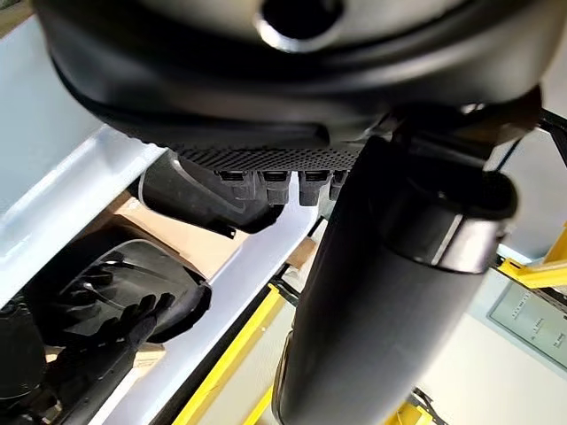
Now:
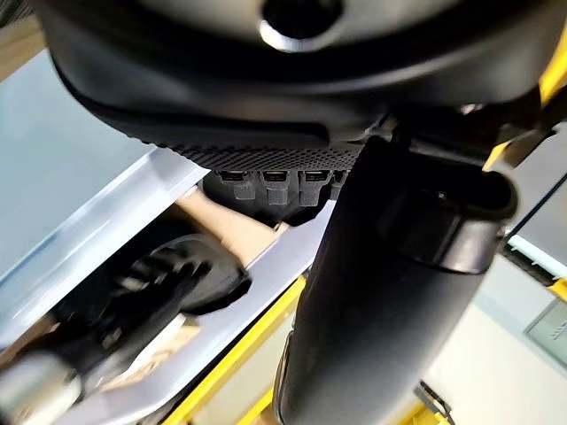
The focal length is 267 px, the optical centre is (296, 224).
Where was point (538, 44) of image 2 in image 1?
on the gripper
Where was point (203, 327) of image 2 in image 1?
[167, 351]
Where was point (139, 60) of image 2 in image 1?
on the gripper
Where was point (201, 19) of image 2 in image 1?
on the gripper
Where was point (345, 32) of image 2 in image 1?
on the gripper
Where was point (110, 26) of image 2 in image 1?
on the gripper
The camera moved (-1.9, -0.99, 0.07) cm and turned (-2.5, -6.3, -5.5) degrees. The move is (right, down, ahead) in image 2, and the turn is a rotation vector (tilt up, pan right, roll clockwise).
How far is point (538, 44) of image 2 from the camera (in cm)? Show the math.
In image 1: it moves with the camera, so can't triangulate
Depth ~ 4.0 cm
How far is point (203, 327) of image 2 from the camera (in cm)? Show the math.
In image 1: (167, 351)
Lens distortion: small
Without the rotation = (167, 351) rotated by (2.5, 6.3, 5.5) degrees = (193, 321)
Disparity in x = 193 - 203 = -10 px
Pixels from centre = 193 - 296 = -103 px
Depth = (focal length * move right - pixels from centre * move ahead) / disparity = (267 * (-1.9) - (-103) * 0.07) / (-10) = (-507.3 - (-7.21)) / (-10) = -500.09 / (-10) = 50.0 cm
